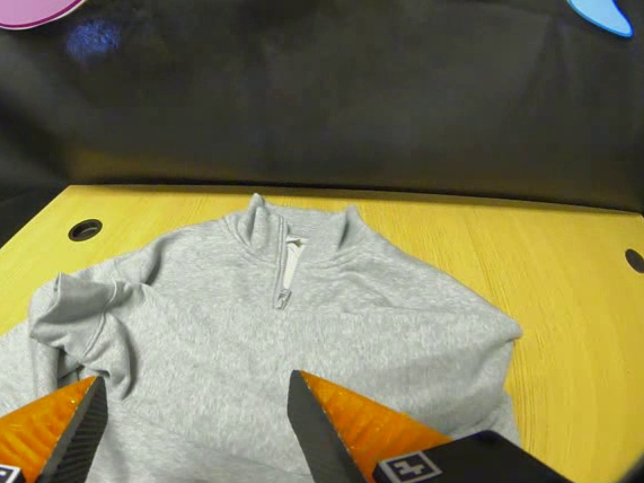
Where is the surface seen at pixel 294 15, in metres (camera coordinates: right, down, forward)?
(-0.006, -0.297, 0.351)

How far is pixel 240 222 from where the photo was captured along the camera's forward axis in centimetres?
44.6

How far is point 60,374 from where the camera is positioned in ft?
0.779

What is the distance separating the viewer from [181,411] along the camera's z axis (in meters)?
0.247

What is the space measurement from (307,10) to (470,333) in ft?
1.355

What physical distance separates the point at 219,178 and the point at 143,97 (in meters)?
0.178

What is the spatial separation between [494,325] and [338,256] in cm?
19.0

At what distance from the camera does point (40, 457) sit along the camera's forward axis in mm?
60

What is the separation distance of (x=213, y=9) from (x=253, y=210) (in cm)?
29.7

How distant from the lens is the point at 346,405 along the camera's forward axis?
12.1 centimetres

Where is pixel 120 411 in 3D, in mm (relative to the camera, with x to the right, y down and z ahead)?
(-153, 165, 236)

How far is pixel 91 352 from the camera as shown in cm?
25.5

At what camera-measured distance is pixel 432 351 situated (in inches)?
11.28

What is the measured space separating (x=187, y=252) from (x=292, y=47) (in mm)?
310

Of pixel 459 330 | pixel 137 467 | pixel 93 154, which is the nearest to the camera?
pixel 137 467

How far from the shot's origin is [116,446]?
205 mm

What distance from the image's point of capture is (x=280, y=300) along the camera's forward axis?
361 millimetres

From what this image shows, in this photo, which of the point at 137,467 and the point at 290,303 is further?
the point at 290,303

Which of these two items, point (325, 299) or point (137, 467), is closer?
point (137, 467)

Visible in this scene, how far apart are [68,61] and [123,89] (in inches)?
3.81

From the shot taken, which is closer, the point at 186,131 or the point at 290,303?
the point at 290,303

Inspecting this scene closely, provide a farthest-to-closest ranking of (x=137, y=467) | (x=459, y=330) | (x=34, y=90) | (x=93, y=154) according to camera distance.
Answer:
(x=93, y=154), (x=34, y=90), (x=459, y=330), (x=137, y=467)

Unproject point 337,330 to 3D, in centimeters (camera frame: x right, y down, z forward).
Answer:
(1.8, 9.0, 32.4)
